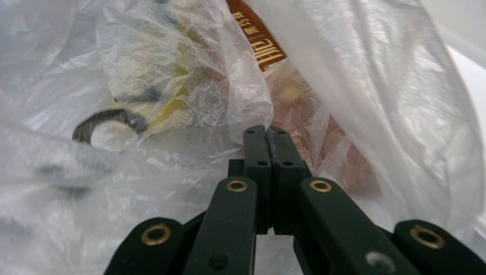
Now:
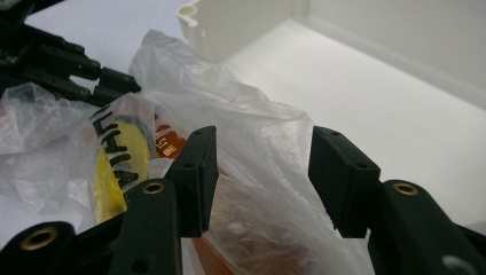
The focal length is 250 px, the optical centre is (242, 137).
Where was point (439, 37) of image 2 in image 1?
out of view
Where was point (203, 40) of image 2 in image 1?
out of view
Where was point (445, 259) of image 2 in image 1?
on the gripper
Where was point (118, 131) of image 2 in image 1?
moved
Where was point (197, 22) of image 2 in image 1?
out of view
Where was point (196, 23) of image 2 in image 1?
out of view
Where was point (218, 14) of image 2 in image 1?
out of view
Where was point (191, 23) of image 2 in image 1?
out of view
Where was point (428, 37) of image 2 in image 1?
out of view
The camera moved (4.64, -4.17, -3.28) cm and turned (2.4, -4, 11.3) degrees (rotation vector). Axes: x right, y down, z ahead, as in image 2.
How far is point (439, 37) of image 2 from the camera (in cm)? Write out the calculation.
Same point in image 1: out of view, so can't triangulate
Depth ≈ 24.2 cm
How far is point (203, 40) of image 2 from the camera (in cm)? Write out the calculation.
Same point in image 1: out of view, so can't triangulate
Depth ≈ 24.5 cm
